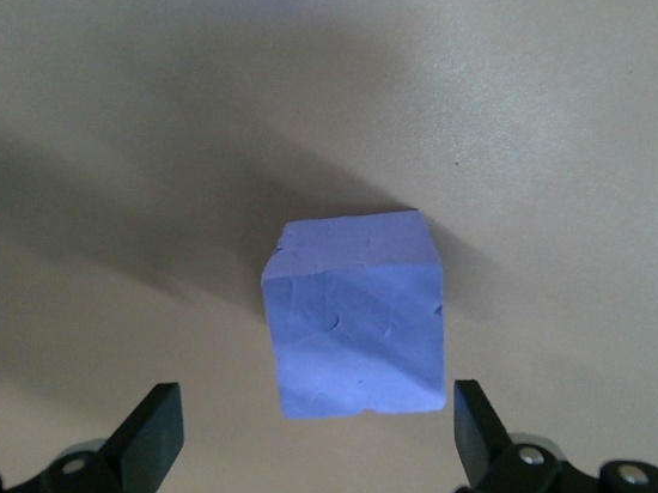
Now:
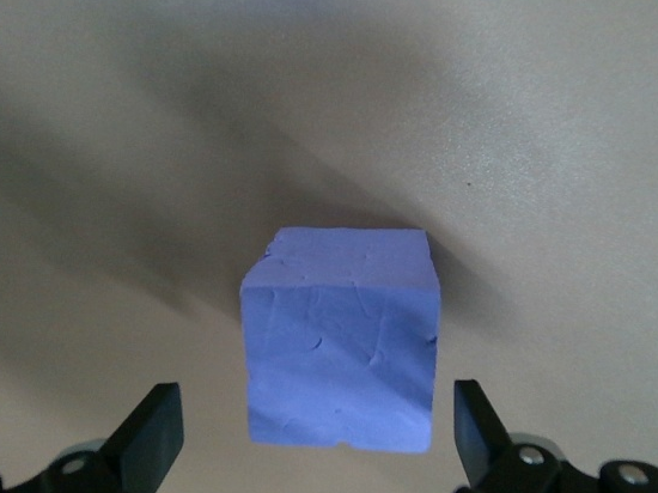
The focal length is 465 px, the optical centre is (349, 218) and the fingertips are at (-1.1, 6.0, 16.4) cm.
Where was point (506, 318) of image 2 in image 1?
[503, 283]
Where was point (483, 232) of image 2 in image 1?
[474, 206]
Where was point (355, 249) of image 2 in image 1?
[360, 234]
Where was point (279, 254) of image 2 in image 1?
[290, 246]
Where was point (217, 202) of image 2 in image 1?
[222, 203]
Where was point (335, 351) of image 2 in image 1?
[352, 328]
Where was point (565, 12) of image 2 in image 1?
out of view
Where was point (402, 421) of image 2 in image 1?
[419, 384]
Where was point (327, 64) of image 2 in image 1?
[314, 64]
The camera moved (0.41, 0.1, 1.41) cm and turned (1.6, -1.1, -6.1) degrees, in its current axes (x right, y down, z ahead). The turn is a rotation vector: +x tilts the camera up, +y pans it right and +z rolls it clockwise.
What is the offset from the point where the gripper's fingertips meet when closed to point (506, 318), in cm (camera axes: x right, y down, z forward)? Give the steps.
Same point in image 1: (503, 283)
Lens distortion: small
Corrected for the turn = (503, 283) rotated by (-1.6, 1.1, 6.1) degrees = (505, 313)
Disparity in y = 313 - 318 = -5 px, too small to triangulate
Depth ≈ 19.6 cm
Right of the camera = (x - centre x) · depth / focal length = (506 - 349) · 19.6 / 465 = 6.6 cm
Down from the camera = (y - centre y) · depth / focal length = (318 - 218) · 19.6 / 465 = 4.2 cm
From the fingertips = (right, down, depth) - fingertips = (6.6, 4.2, 19.6) - (-1.1, 6.0, 16.4) = (7.7, -1.8, 3.2) cm
If I closed now, would that point be between the fingertips? no
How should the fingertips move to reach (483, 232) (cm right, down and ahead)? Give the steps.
Same point in image 1: (474, 206)
Lens distortion: small
Corrected for the turn = (474, 206) rotated by (-1.6, 1.1, 6.1) degrees = (483, 233)
Disparity in y = 233 - 232 = 1 px, too small to triangulate
Depth ≈ 18.6 cm
Right of the camera = (x - centre x) · depth / focal length = (483 - 349) · 18.6 / 465 = 5.4 cm
Down from the camera = (y - centre y) · depth / focal length = (232 - 218) · 18.6 / 465 = 0.6 cm
From the fingertips = (right, down, depth) - fingertips = (5.4, 0.6, 18.6) - (-1.1, 6.0, 16.4) = (6.5, -5.4, 2.2) cm
If I closed now, would that point be between the fingertips? no
